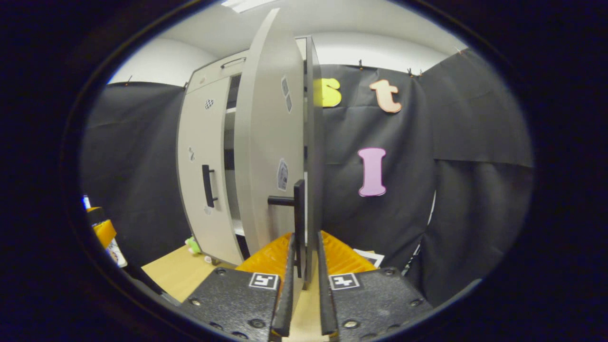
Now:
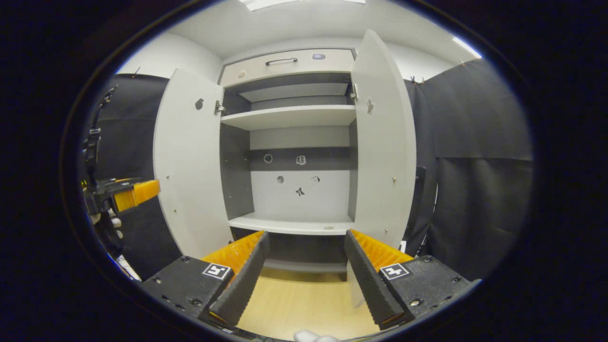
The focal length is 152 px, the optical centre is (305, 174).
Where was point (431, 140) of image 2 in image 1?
[429, 139]
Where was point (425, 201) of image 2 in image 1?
[418, 209]
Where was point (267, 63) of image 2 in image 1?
[222, 66]
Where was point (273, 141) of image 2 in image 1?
hidden
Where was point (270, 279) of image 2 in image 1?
hidden
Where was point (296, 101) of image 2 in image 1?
hidden
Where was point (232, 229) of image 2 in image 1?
hidden
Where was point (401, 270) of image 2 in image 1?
on the gripper
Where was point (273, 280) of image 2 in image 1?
hidden
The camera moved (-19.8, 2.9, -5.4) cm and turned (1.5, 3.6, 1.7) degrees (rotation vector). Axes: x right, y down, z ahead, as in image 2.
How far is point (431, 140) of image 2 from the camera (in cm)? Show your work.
Same point in image 1: (429, 139)
Lens distortion: too large to triangulate
Estimated depth ≈ 81.5 cm
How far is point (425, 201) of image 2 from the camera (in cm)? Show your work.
Same point in image 1: (418, 209)
Lens distortion: too large to triangulate
Estimated depth ≈ 85.3 cm
